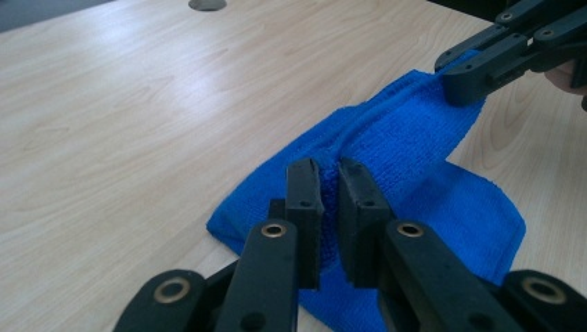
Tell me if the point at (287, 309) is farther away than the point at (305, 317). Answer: no
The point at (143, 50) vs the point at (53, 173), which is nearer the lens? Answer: the point at (53, 173)
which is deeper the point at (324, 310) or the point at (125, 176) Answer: the point at (125, 176)
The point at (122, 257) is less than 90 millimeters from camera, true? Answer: no
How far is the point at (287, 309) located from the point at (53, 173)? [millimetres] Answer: 230 millimeters
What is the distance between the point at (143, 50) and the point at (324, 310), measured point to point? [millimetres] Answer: 309 millimeters
